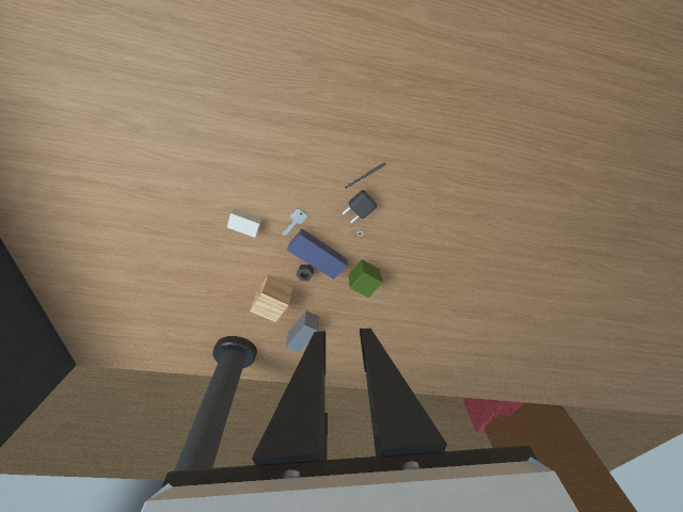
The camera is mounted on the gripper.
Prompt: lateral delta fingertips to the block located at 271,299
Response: Should be 4.2 in to the left.

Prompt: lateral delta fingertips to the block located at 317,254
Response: Should be 1.1 in to the left.

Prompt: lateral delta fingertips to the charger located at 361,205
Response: Should be 1.6 in to the right.

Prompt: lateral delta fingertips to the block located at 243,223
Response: Should be 5.3 in to the left.

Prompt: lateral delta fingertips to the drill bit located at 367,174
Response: Should be 1.9 in to the right.

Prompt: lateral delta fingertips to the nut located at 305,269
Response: Should be 1.9 in to the left.

